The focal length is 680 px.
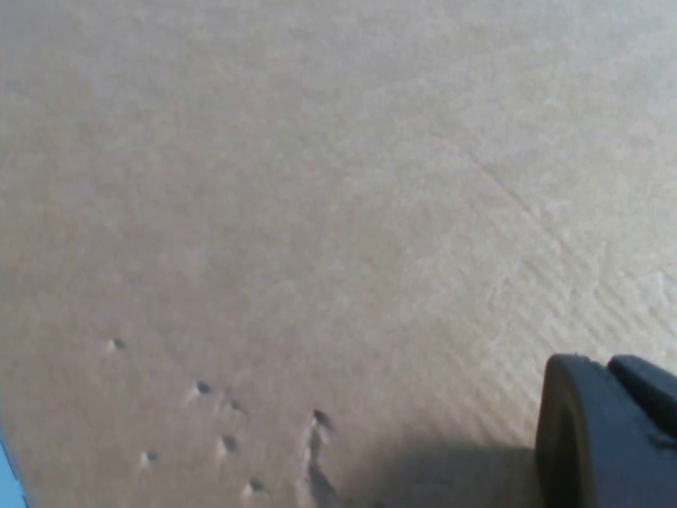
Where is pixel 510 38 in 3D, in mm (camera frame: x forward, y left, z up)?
(196, -49, 62)

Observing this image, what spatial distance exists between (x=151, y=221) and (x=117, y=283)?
0.017 meters

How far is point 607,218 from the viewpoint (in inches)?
6.06

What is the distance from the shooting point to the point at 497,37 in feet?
0.641

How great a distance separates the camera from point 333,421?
0.117m

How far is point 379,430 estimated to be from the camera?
117 mm

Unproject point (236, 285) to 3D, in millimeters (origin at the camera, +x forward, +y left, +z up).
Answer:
(134, 20, -6)

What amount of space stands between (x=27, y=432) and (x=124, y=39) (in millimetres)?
109

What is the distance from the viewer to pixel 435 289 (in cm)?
13.8

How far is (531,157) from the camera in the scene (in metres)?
0.165

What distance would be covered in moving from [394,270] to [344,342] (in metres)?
0.021

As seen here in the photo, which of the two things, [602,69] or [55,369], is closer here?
[55,369]

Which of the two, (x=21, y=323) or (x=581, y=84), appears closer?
(x=21, y=323)

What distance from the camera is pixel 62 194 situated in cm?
14.5

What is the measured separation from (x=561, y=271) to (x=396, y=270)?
35 millimetres

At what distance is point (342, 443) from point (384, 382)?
0.047 ft

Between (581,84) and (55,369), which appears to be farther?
(581,84)

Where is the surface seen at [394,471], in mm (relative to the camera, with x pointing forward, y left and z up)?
(113, -9, -37)

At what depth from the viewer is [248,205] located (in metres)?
0.148

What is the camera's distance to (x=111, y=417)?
0.115m

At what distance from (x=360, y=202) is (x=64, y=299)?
6.4 cm
